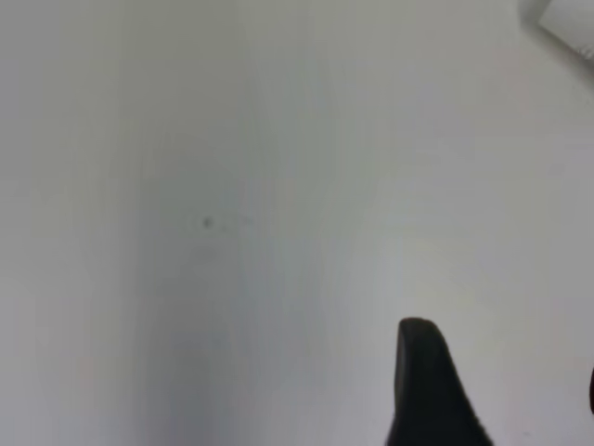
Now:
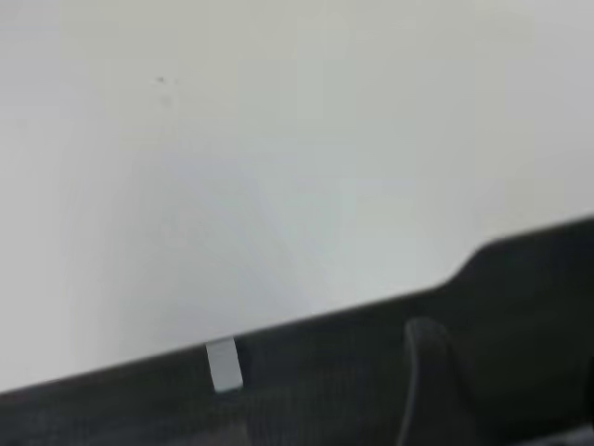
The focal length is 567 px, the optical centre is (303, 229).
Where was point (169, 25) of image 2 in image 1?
[215, 130]
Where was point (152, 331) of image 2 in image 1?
out of view
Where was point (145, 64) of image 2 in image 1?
[182, 178]
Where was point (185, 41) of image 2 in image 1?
[232, 153]
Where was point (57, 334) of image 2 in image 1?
out of view
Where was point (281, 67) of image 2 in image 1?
[344, 202]
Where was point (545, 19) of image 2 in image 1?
out of view
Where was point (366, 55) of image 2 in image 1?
[448, 200]
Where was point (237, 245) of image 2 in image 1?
[266, 425]
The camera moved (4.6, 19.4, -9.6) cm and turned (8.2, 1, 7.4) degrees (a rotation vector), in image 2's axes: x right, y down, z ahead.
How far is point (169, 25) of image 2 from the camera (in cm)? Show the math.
Same point in image 1: (215, 130)
Lens distortion: small
Without the rotation = (215, 130) rotated by (-8.2, -1, -7.4) degrees = (199, 224)
Parallax in y = 224 - 25 = 199 px
Pixels from centre = 224 - 229 = -5 px
Depth = (focal length * move down - pixels from centre * move ahead) / parallax = (567 * 19.4 - (-5) * (-9.6)) / 199 = (10999.8 - 48) / 199 = 10951.8 / 199 = 55.0 cm
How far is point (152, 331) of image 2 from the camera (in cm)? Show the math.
Same point in image 1: out of view, so can't triangulate
Depth ≈ 47.7 cm
